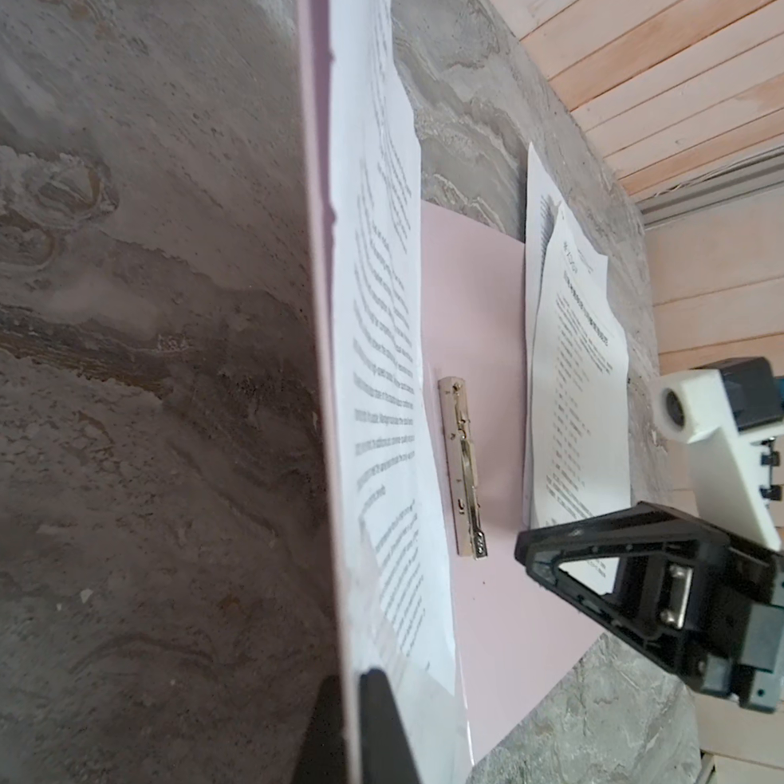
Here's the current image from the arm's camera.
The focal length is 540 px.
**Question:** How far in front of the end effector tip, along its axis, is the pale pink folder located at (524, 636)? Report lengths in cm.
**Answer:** 19.1 centimetres.

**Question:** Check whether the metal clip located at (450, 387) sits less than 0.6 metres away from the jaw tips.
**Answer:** Yes.

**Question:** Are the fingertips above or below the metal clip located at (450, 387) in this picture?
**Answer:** Below.

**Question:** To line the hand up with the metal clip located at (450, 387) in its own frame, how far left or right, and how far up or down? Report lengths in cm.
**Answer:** Right by 6.2 centimetres, down by 5.3 centimetres.

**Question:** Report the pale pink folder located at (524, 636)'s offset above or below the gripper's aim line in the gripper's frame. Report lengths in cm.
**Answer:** Down by 20.7 centimetres.

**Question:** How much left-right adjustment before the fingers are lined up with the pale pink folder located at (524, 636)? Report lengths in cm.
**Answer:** Right by 11.8 centimetres.

